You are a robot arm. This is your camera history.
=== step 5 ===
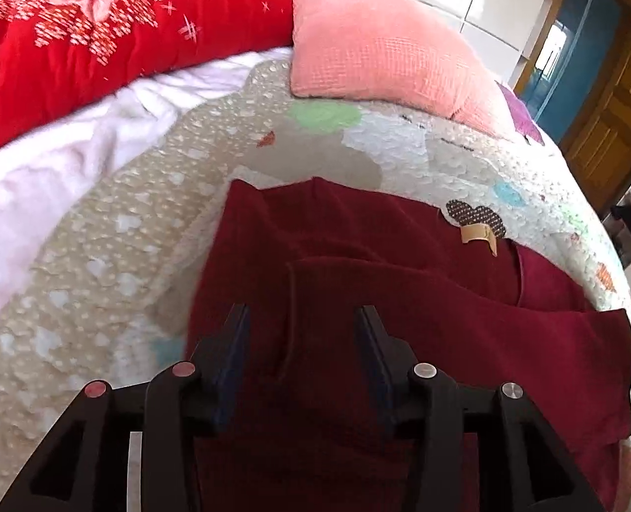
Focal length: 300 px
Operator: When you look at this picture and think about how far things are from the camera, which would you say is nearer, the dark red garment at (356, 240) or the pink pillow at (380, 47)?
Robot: the dark red garment
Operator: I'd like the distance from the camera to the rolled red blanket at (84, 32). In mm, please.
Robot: 175 millimeters
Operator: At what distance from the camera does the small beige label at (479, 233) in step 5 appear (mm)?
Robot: 240 millimeters
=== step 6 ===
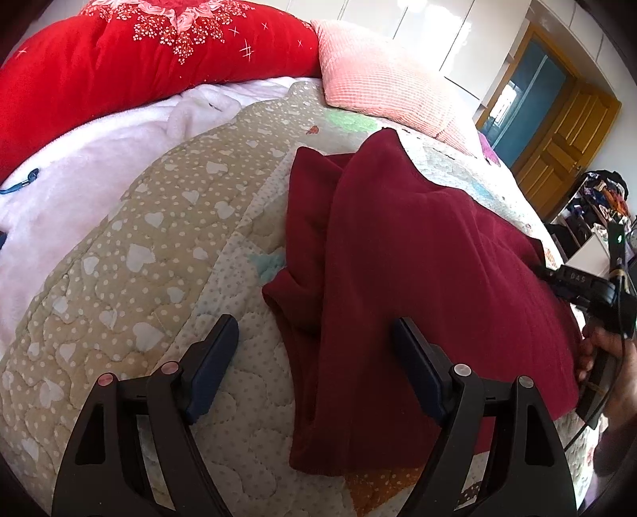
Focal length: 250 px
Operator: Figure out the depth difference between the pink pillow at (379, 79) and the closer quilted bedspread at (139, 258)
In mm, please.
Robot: 211 millimeters
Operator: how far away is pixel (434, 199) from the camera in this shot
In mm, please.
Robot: 167 millimeters
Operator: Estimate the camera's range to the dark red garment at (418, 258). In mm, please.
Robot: 129 millimeters
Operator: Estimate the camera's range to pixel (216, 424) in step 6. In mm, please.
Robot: 78 millimeters
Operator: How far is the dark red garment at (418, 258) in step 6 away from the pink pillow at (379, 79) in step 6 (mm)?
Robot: 361 millimeters
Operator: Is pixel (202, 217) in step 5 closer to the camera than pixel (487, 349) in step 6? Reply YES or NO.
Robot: NO
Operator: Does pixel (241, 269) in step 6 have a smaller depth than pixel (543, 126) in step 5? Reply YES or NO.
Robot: YES
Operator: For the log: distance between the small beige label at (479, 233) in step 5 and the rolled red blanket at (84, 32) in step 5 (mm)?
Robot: 432 millimeters
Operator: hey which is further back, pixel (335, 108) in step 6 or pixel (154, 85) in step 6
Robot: pixel (335, 108) in step 6
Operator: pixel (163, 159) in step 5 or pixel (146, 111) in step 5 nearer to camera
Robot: pixel (163, 159) in step 5
